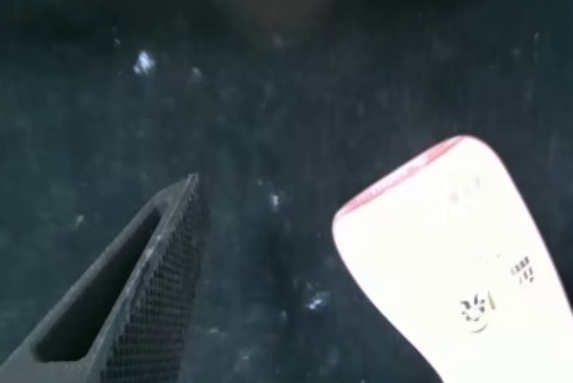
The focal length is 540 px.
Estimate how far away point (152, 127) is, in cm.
16.0
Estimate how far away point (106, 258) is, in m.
0.093
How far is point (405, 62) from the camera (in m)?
0.170
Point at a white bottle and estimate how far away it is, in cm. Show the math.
Location: (441, 246)
Edges: (429, 361), (558, 280)
Span in pixels = √((558 - 429)² + (361 - 280)²) = 152 px
Real span ≈ 4.5 cm
Depth = focal length · real span / span in pixels = 540 · 4.5 / 152 = 16.0 cm
